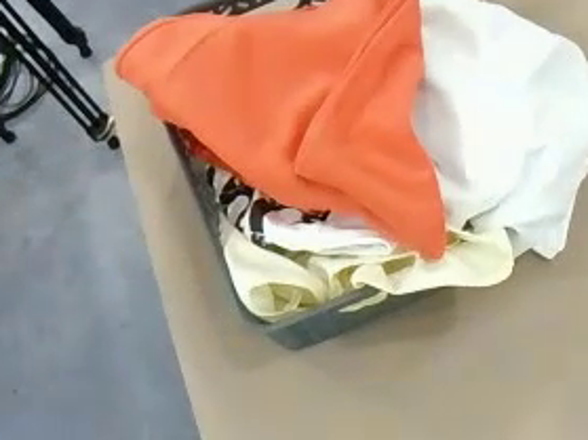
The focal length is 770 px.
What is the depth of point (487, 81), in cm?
54.4
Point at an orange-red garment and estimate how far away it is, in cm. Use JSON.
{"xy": [300, 97], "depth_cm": 53.0}
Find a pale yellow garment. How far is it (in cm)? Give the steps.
Position in the image: (281, 283)
Edges: (229, 269), (507, 277)
Span in pixels = √((507 - 229)² + (277 - 269)²) = 278 px
Actual span ≈ 19.9 cm
Distance from the camera = focal length × actual span / span in pixels = 770 × 19.9 / 278 = 55.1 cm
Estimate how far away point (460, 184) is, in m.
0.530
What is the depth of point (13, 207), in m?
1.762
